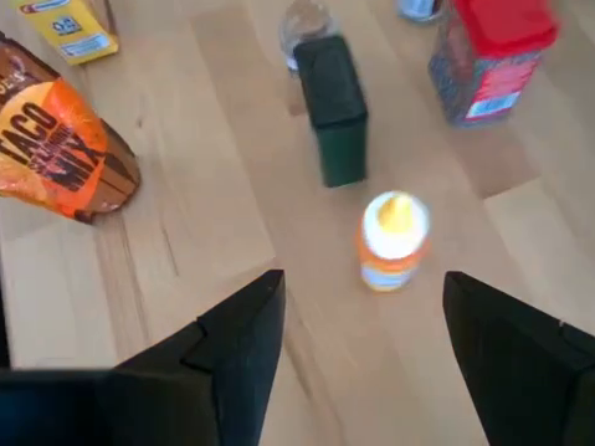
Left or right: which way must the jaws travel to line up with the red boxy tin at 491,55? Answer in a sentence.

It's right for the red boxy tin at 491,55.

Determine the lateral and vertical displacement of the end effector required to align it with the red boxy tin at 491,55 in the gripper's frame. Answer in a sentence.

You'd move 7.7 centimetres to the right and 6.3 centimetres up.

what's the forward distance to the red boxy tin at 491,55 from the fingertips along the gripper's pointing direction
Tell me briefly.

14.1 centimetres from the fingertips.

